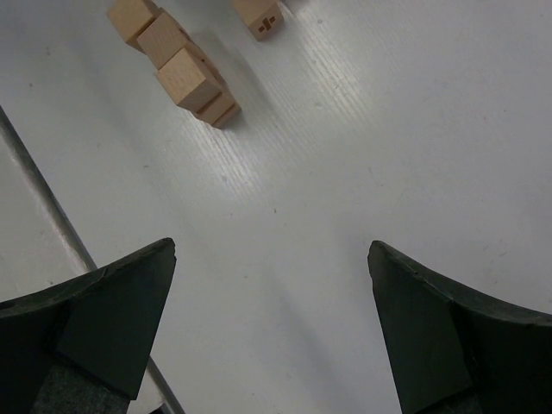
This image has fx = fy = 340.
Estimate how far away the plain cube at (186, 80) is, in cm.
23.3
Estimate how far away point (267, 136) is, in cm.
30.4
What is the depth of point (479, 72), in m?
0.263
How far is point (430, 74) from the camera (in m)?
0.271
